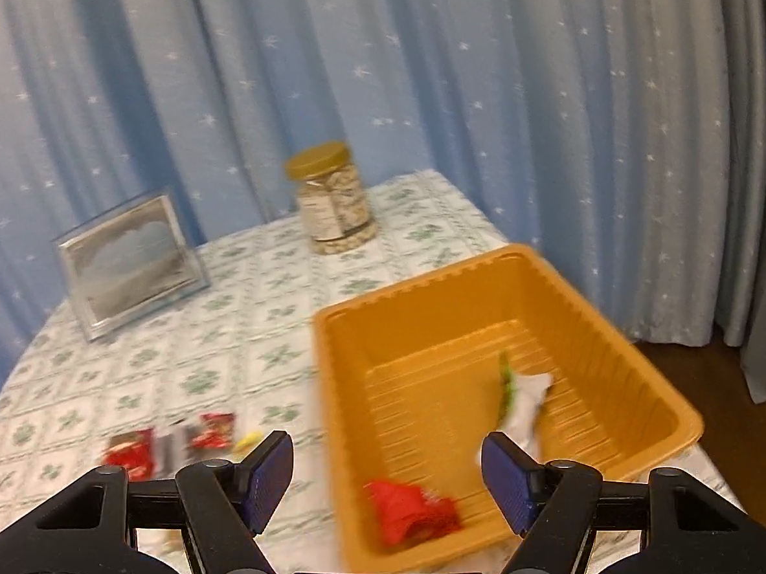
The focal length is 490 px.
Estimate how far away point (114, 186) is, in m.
0.841
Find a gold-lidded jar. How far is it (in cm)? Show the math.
Position in the image: (332, 198)
Endpoints: (298, 209), (363, 187)
Size in the image = √((363 − 298)² + (209 − 187)²) = 69 px
Physical size ≈ 9.5 cm
Depth = focal length × physical size ÷ size in the image = 490 × 9.5 ÷ 69 = 67.5 cm
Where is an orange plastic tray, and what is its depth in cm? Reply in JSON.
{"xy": [611, 336], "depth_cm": 31.4}
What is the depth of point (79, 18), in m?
0.638
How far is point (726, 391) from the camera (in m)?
1.165
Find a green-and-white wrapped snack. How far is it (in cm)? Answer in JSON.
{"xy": [522, 396], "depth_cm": 34.7}
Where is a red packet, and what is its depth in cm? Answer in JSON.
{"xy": [412, 509], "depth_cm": 28.0}
